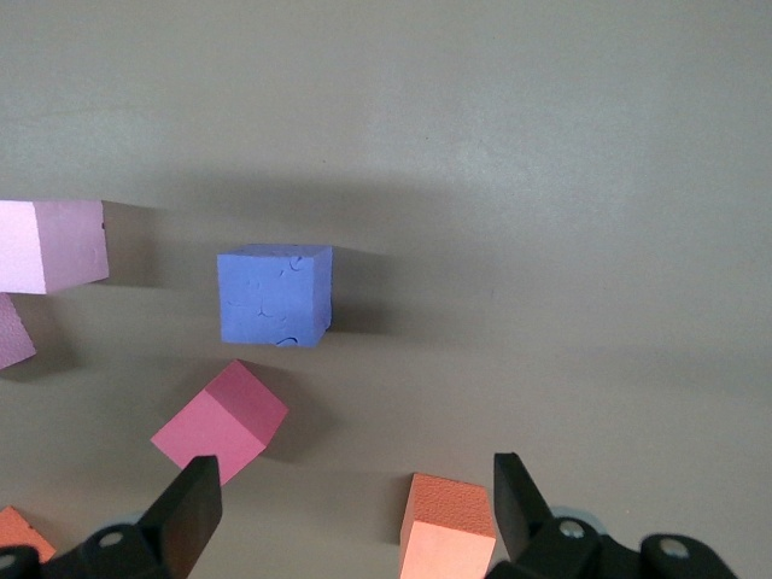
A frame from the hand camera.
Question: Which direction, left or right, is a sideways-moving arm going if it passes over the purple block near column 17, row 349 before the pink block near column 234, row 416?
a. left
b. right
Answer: b

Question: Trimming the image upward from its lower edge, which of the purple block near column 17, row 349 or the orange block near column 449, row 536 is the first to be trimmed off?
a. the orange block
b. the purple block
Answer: a

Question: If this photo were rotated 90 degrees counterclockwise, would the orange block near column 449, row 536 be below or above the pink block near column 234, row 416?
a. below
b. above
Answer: b

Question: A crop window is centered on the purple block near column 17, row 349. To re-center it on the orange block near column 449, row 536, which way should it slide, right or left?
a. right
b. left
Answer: a

